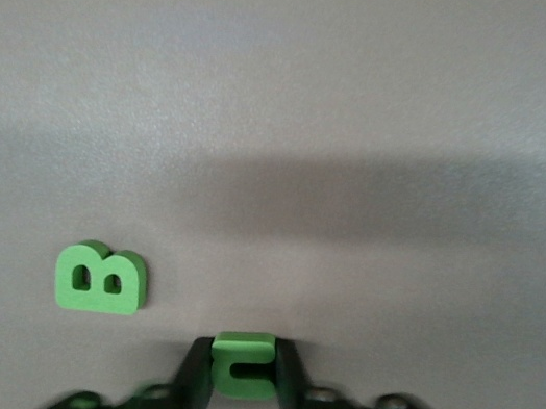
Q: Estimate depth: point (199, 172).
A: 0.146 meters
Q: Find the depth of point (28, 11).
A: 0.141 meters
Q: Tell me how far into the scene point (45, 347) sits, measured from the camera.
A: 0.155 meters
Q: Along the viewing direction, how far away is point (226, 354)?
A: 0.143 meters
Q: Estimate how far from the lens point (168, 279) is.
A: 0.151 meters
Q: Distance of point (181, 369) from the lens?
A: 0.133 meters
Q: What depth does the camera see point (391, 66) at?
A: 0.141 meters
